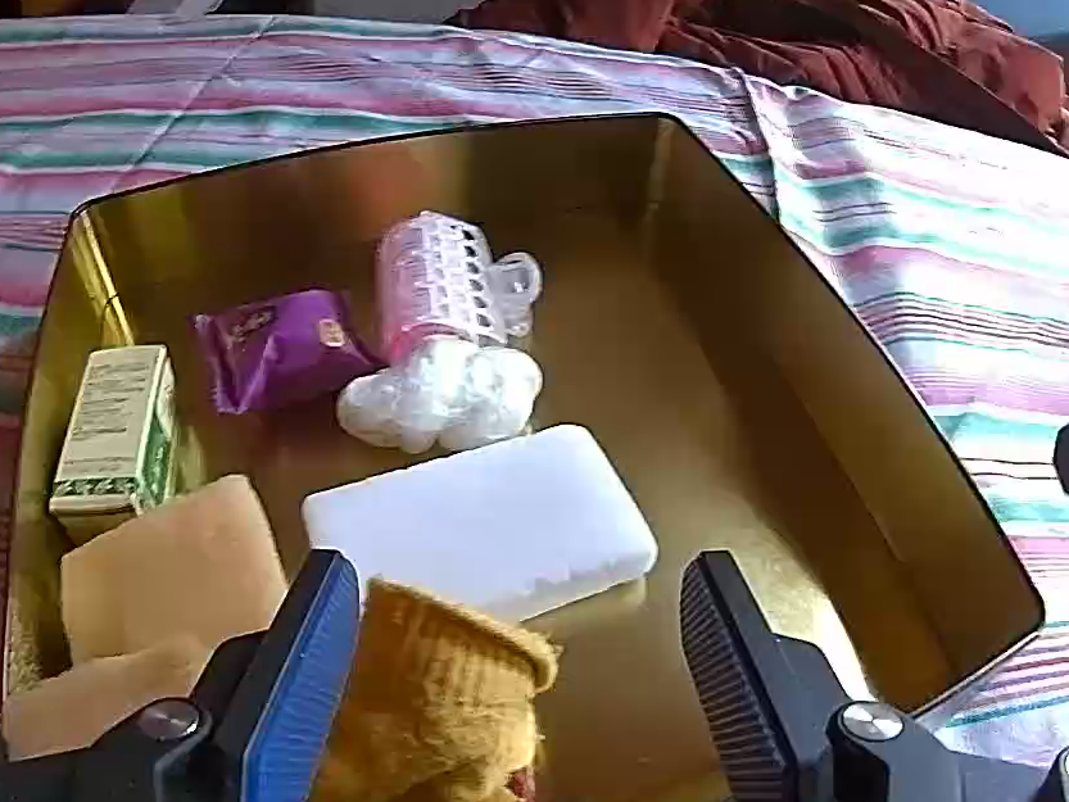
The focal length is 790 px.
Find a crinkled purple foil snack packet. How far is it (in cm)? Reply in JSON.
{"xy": [281, 349], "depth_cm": 27.8}
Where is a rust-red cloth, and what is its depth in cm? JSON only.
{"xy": [931, 54], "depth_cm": 58.3}
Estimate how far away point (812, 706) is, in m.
0.081
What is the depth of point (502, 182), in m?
0.362
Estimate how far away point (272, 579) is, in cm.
20.2
